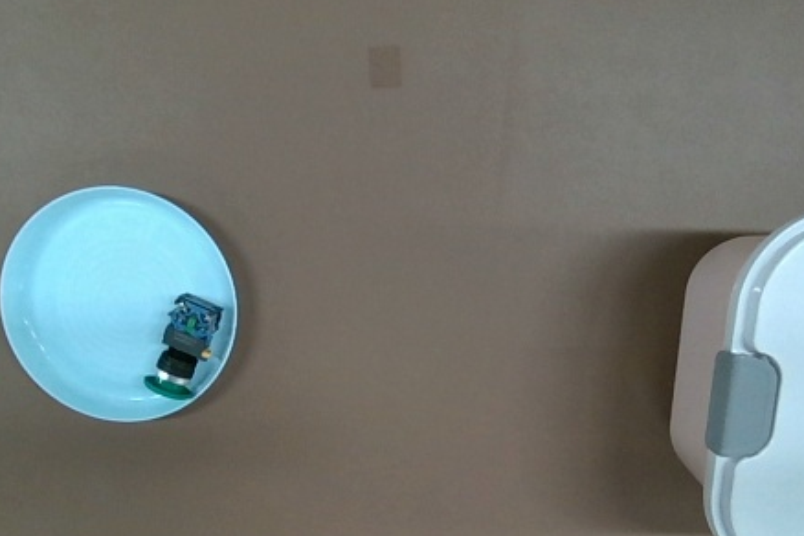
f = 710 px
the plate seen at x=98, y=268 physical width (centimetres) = 18.4
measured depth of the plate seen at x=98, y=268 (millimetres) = 563
